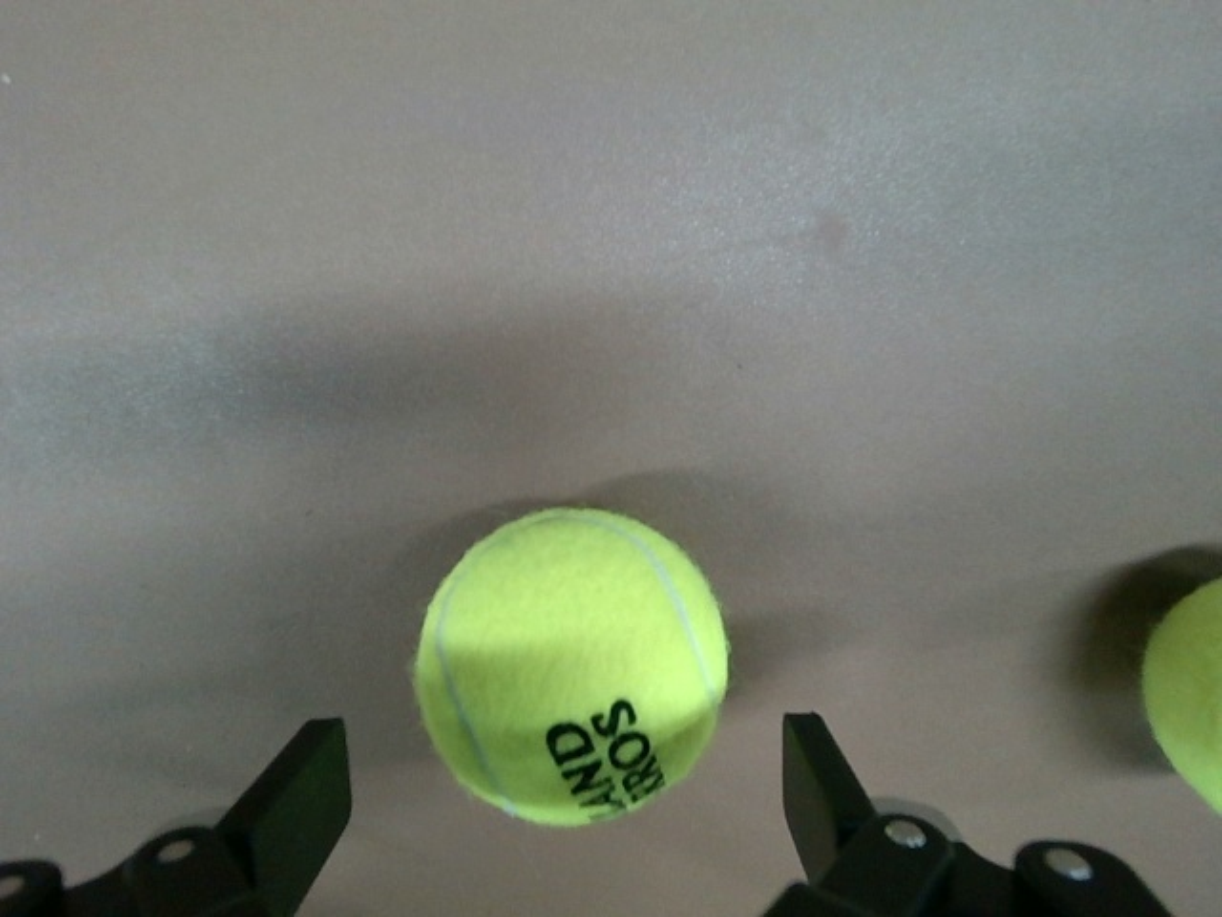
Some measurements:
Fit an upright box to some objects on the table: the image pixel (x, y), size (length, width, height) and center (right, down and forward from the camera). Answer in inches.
1. yellow tennis ball: [571, 667], [2.3, 2.2, 2.4], [-0.3, 1.5, 6.4] in

